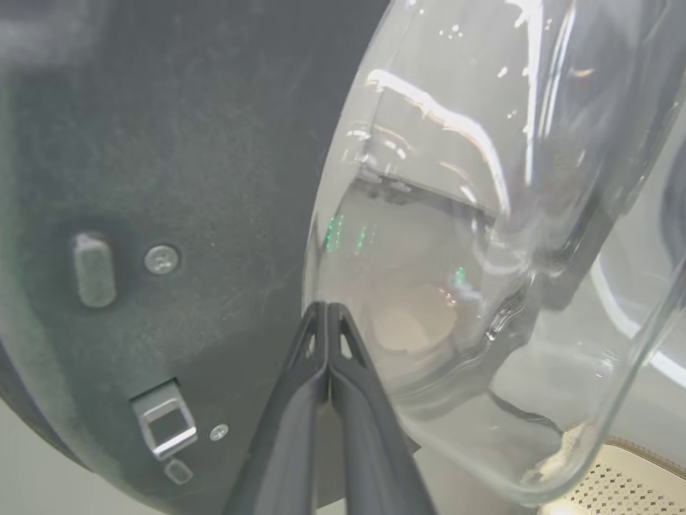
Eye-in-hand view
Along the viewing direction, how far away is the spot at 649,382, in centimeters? ~40.0 centimeters
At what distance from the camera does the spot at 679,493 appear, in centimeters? ~37.6 centimeters
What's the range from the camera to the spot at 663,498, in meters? ~0.387 meters
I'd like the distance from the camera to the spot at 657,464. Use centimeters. ~37.3 centimeters
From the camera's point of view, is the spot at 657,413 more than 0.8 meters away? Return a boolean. False
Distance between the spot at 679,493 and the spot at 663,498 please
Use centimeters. ~1.8 centimeters
